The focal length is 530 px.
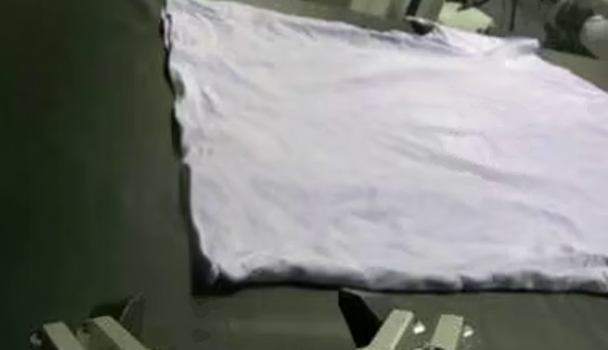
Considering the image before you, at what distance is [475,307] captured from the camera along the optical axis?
0.32m

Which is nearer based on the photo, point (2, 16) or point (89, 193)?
point (89, 193)

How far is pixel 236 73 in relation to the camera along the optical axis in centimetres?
47.2

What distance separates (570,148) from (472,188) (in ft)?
0.57

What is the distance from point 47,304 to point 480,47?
0.64 metres

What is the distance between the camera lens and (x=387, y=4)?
4.805 feet

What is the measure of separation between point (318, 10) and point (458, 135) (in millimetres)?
274

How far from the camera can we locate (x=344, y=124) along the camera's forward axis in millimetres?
453

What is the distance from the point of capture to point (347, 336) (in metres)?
0.28

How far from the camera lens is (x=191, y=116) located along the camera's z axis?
39.3cm

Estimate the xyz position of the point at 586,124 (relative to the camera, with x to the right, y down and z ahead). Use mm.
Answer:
(296, -53, 609)

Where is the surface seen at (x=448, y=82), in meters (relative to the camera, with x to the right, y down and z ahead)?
(0.151, -0.098, 0.593)

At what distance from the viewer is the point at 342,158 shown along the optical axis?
410 mm

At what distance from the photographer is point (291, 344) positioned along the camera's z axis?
0.26 metres

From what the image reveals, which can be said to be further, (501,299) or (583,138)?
(583,138)

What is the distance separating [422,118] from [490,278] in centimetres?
20.3

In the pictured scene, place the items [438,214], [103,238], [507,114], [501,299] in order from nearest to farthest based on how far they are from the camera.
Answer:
[103,238] < [501,299] < [438,214] < [507,114]

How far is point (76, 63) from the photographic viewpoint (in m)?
0.41

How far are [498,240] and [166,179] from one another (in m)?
0.23

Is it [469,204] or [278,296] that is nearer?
[278,296]

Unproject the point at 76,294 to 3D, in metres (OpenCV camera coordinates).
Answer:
(-0.110, 0.058, 0.242)

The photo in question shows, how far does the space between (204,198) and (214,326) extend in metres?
0.09

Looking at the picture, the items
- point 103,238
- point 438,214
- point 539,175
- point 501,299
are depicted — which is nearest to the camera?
point 103,238
